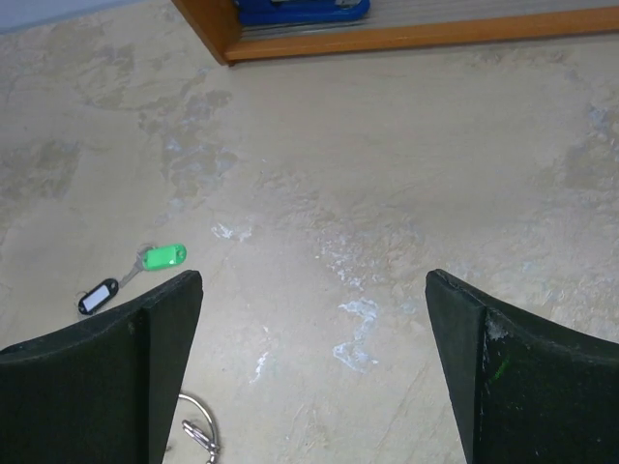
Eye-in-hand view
The gap between the jaw tips and the green tag is about 11.2 inches.
